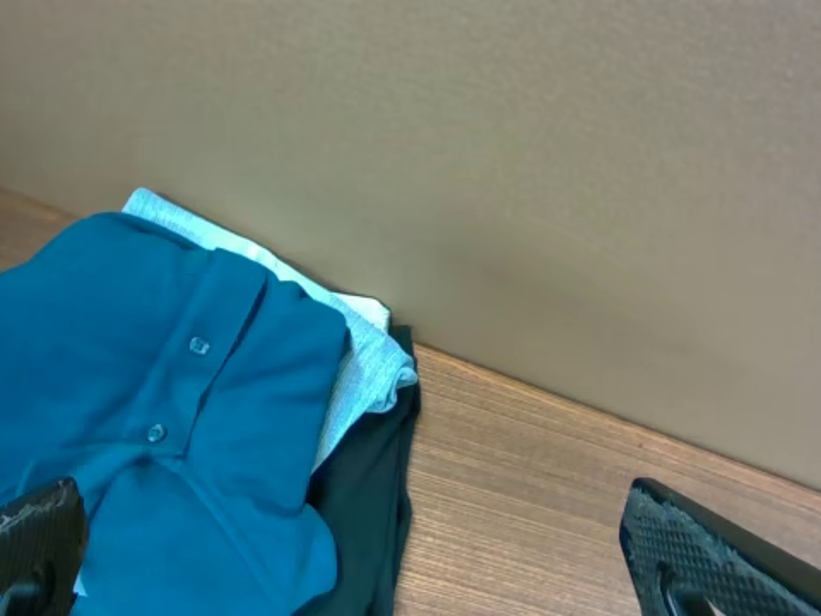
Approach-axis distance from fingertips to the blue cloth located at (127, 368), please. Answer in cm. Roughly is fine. 19 centimetres
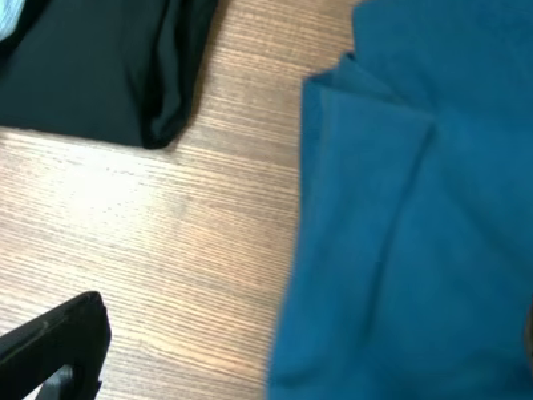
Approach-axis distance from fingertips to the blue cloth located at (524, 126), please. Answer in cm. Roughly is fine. 20 centimetres
